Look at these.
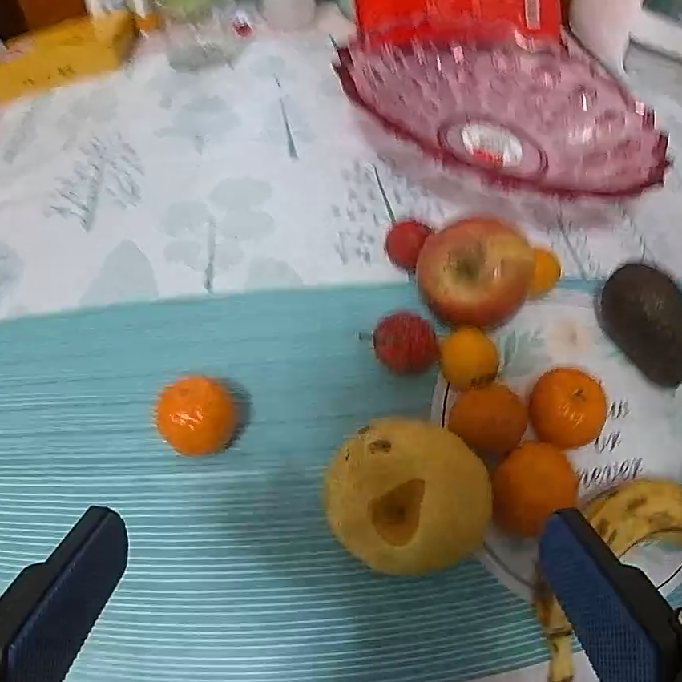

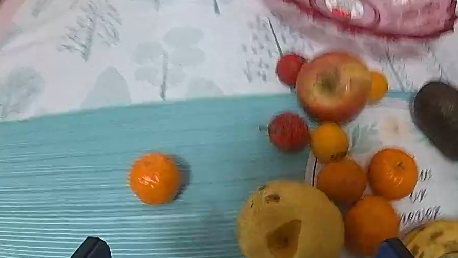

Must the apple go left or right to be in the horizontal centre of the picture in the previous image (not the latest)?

Left

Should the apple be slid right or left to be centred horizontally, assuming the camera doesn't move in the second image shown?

Left

